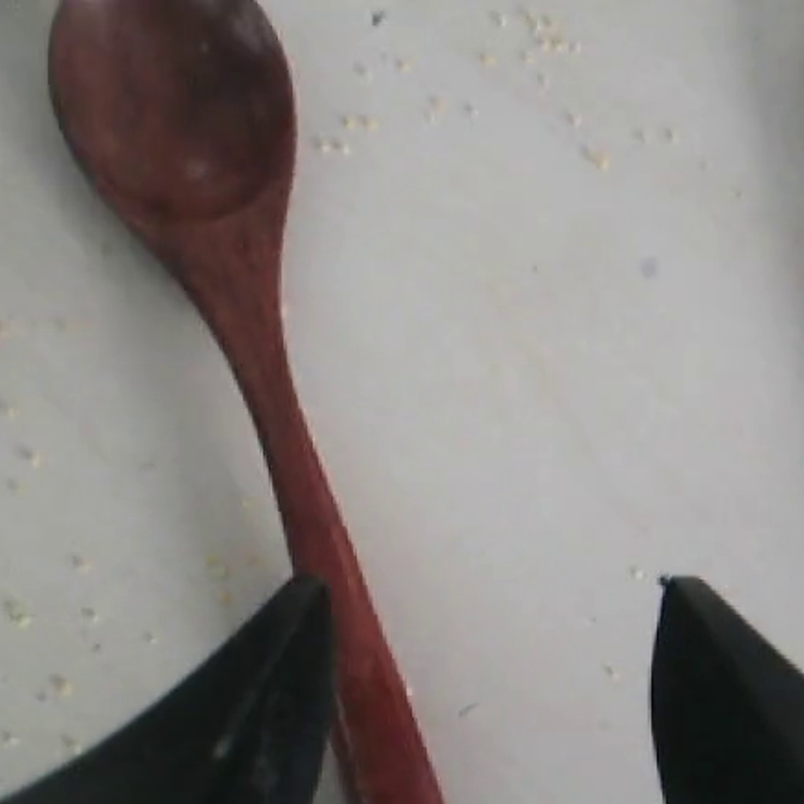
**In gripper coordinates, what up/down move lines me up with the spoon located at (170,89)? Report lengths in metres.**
You'd move 0.067 m up.

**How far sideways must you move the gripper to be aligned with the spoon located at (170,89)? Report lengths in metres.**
0.058 m left.

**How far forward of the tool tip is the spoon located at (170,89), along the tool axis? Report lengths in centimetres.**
7.0 cm or so.

